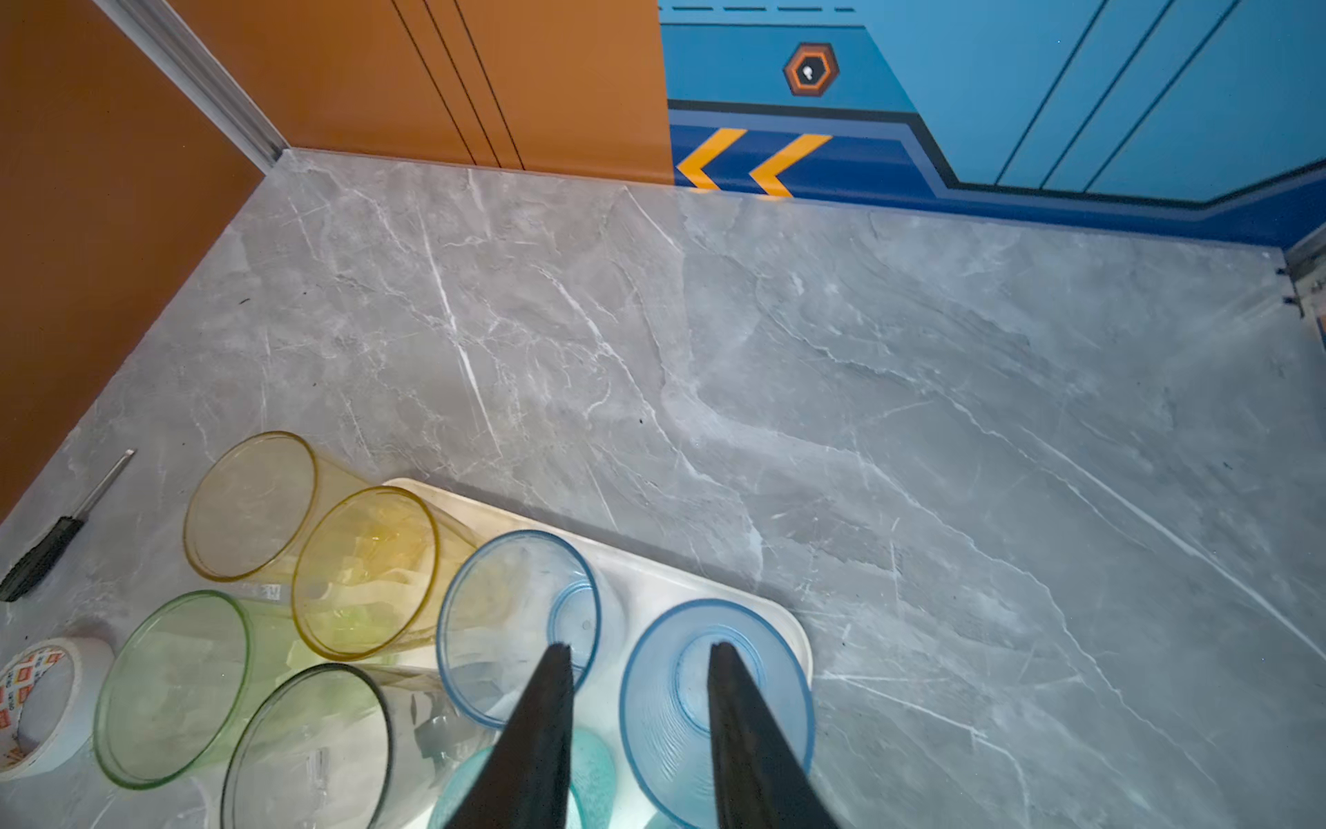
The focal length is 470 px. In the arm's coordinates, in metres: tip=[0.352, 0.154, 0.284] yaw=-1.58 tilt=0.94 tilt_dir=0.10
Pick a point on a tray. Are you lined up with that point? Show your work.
Tray: at (651, 585)
Spot straight below the gripper: (686, 656)
Error right in the image ~ -0.034 m
Error up in the image ~ 0.043 m
Image right, in the arm's axes = (cos(yaw), sin(yaw)) = (cos(-1.58), sin(-1.58)) = (-0.009, -1.000)
Image up, in the arm's axes = (-sin(yaw), cos(yaw)) = (1.000, -0.009)
Move = error right * image right + error up * image up = -0.034 * (-0.009, -1.000) + 0.043 * (1.000, -0.009) = (0.043, 0.034) m
Goal = tip + move = (0.352, 0.154) + (0.043, 0.034) = (0.395, 0.188) m
Distance to move = sqrt(0.043**2 + 0.034**2) = 0.055 m
Lined up (within 0.02 m)? 0.055 >= 0.02, so no
